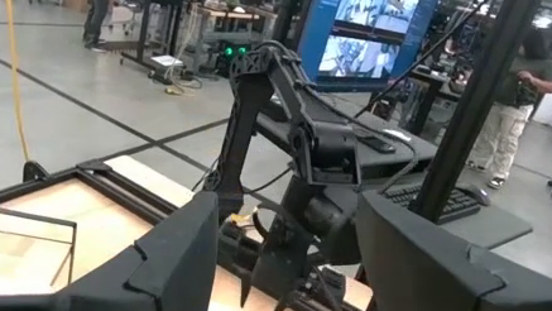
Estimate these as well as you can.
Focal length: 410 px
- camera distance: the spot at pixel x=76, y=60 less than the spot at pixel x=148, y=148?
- No
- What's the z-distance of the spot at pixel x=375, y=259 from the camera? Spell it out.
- Ten centimetres
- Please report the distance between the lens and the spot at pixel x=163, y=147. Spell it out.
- Three hundred thirteen centimetres
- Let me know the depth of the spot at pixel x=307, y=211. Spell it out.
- Forty-eight centimetres
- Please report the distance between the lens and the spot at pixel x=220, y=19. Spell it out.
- Four hundred sixty-nine centimetres
